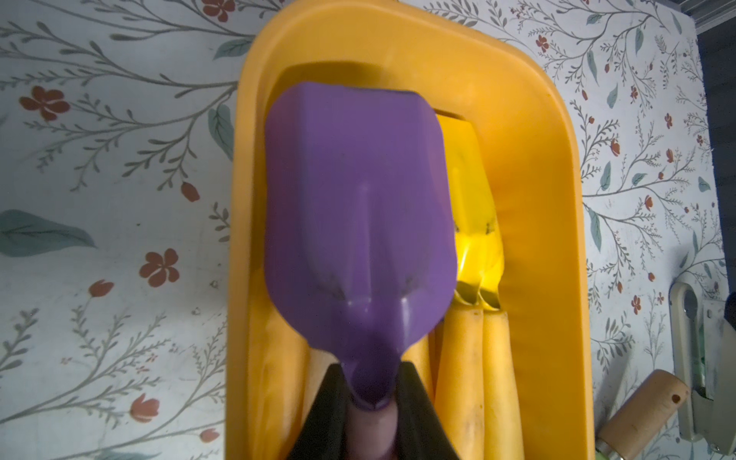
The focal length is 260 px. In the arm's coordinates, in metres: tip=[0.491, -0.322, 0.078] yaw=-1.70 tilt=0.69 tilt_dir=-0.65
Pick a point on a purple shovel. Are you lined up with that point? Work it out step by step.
Purple shovel: pixel (358, 207)
Spot straight below the gripper: (367, 375)
Error right in the image ≈ -0.008 m
Error up in the image ≈ 0.055 m
Image right, in the arm's axes = (cos(yaw), sin(yaw)) = (cos(-1.70), sin(-1.70)) = (-0.129, -0.992)
Image up, in the arm's axes = (-sin(yaw), cos(yaw)) = (0.992, -0.129)
Move = error right × image right + error up × image up = -0.008 × (-0.129, -0.992) + 0.055 × (0.992, -0.129) = (0.056, 0.001) m
New position = tip + move = (0.491, -0.322) + (0.056, 0.001) = (0.547, -0.321) m
Length of the move = √(0.056² + 0.001²) = 0.056 m
Lined up (within 0.02 m)? 0.056 ≥ 0.02, so no
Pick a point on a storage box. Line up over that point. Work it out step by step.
Storage box: pixel (529, 191)
Spot straight below the gripper: (367, 375)
Error right in the image ≈ 0.108 m
Error up in the image ≈ 0.078 m
Image right, in the arm's axes = (cos(yaw), sin(yaw)) = (cos(-1.70), sin(-1.70)) = (-0.129, -0.992)
Image up, in the arm's axes = (-sin(yaw), cos(yaw)) = (0.992, -0.129)
Move = error right × image right + error up × image up = 0.108 × (-0.129, -0.992) + 0.078 × (0.992, -0.129) = (0.063, -0.117) m
New position = tip + move = (0.491, -0.322) + (0.063, -0.117) = (0.554, -0.439) m
Length of the move = √(0.063² + (-0.117)²) = 0.133 m
Lined up before the move (within 0.02 m)? 0.133 ≥ 0.02, so no
